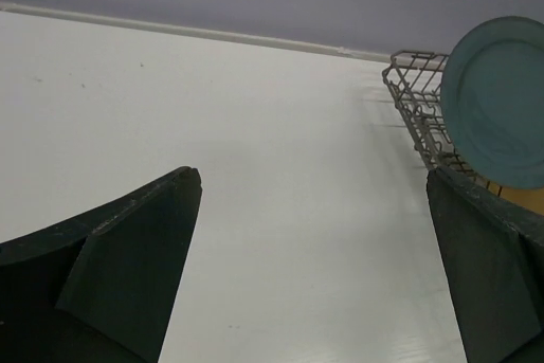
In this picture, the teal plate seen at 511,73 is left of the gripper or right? right
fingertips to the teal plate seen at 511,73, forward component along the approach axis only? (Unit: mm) 291
